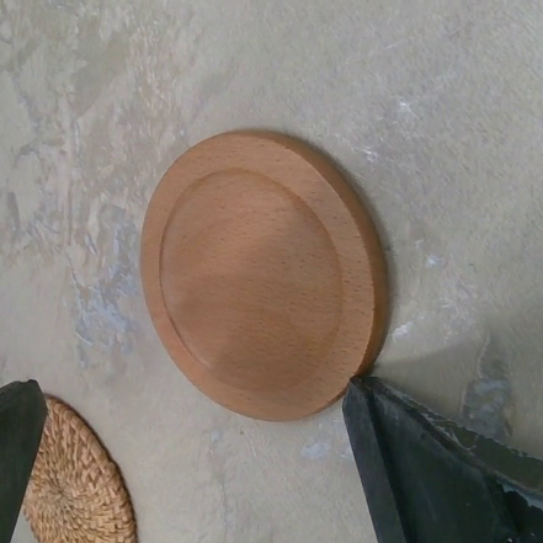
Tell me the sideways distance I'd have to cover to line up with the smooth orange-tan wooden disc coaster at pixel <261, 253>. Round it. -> 2 cm right or so.
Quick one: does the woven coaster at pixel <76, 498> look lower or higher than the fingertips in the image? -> In the image, the woven coaster at pixel <76, 498> appears lower than the fingertips.
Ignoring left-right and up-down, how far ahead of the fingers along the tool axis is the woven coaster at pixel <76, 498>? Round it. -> About 2 cm along the axis.
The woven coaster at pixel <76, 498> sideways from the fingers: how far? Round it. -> 7 cm left to line up with the woven coaster at pixel <76, 498>.
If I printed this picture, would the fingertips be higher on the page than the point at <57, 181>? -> No.
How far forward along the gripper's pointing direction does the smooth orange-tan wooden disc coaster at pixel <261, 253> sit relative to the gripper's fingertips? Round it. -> 4 cm.
